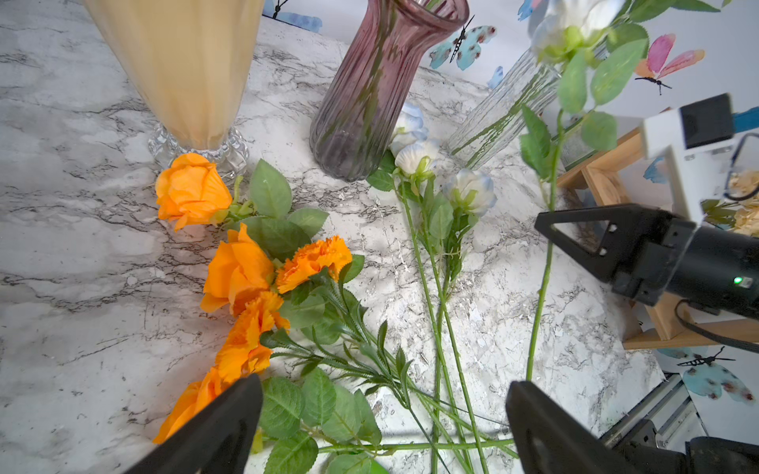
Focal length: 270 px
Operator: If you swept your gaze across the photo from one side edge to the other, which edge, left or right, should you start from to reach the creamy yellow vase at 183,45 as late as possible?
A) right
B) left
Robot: A
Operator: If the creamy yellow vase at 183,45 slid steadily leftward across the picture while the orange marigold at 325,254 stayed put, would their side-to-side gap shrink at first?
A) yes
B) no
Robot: B
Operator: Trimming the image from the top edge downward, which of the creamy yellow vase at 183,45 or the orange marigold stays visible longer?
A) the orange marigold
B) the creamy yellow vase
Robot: A
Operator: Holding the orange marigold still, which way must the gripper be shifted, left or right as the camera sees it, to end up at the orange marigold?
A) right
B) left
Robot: B
